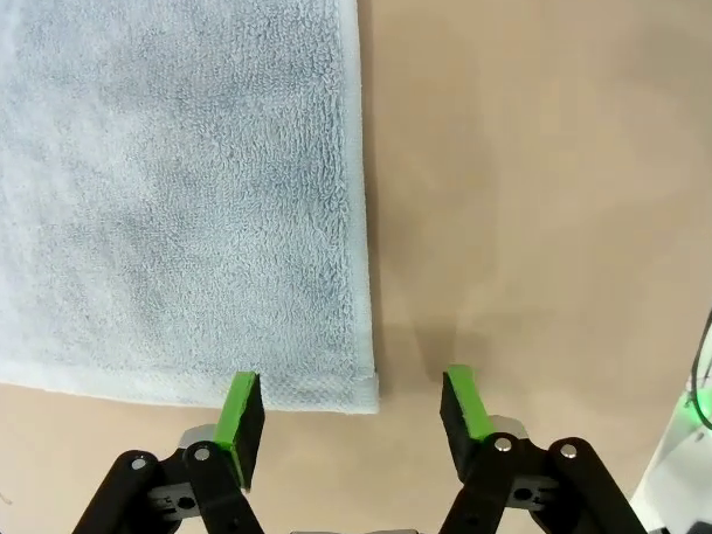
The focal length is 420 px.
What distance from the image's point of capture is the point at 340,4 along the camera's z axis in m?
0.111

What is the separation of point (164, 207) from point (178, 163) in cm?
1.7

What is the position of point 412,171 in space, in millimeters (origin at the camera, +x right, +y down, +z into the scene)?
(17, -30, 129)

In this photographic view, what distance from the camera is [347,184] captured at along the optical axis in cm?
13.2

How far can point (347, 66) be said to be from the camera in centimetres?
11.8

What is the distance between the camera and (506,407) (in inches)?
6.25

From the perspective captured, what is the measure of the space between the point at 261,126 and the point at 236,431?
9.1 cm

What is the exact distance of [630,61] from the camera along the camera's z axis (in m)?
0.109

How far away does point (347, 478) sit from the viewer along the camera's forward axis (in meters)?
0.179

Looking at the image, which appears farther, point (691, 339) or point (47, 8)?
point (691, 339)

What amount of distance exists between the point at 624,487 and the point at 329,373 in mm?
178

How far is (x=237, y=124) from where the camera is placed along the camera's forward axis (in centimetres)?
12.7

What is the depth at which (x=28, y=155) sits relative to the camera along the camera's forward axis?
0.439 feet

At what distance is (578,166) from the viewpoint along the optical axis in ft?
0.406

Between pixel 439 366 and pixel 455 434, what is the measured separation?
0.038m

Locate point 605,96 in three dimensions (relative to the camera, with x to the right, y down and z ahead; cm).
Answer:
(8.2, -5.6, 11.4)

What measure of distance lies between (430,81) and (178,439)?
0.611 ft

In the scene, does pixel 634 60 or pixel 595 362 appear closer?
pixel 634 60

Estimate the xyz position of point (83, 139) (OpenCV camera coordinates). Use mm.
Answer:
(-102, -48, 131)

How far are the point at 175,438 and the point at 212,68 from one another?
16.3 centimetres

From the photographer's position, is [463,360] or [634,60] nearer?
[634,60]
